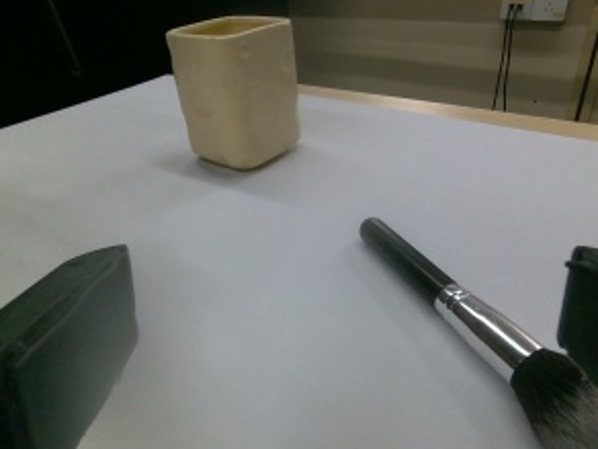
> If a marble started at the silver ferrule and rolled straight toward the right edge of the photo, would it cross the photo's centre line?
no
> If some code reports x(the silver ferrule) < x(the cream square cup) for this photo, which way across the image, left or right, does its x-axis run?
left
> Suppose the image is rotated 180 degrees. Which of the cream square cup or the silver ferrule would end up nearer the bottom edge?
the cream square cup
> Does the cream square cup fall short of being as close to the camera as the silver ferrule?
yes
